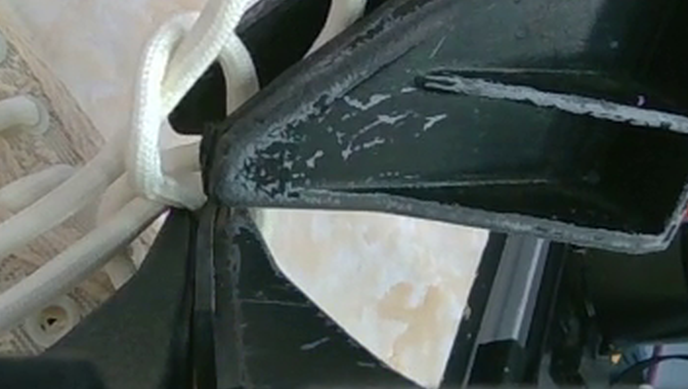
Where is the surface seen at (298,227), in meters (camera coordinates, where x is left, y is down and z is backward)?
(0.018, 0.012, -0.313)

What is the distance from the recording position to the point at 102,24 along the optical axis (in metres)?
0.247

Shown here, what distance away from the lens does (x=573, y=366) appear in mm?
458

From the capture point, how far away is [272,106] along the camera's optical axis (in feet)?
0.410

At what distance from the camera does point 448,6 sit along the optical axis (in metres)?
0.126

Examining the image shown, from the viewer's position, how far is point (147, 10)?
0.870ft

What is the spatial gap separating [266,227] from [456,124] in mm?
165

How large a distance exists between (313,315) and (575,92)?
0.066 m

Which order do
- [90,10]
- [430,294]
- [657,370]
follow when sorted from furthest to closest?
[657,370] > [430,294] > [90,10]

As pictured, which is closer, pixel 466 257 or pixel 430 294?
pixel 430 294

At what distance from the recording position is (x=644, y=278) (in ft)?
1.530

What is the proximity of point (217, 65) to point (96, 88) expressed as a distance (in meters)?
0.119

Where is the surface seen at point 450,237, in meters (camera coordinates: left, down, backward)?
(-0.047, 0.019, -0.408)

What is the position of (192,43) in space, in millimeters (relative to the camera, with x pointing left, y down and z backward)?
(24, -23, -129)

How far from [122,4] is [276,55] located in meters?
0.134

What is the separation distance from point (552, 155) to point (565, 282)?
1.110 ft

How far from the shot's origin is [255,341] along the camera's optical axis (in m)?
0.088

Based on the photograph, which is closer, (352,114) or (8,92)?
(352,114)

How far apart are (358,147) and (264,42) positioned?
0.024 metres

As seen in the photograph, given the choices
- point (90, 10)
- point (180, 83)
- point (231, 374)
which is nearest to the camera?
point (231, 374)

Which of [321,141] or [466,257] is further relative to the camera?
[466,257]

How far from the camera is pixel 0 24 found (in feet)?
0.519

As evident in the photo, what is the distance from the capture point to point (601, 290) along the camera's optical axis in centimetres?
47.9
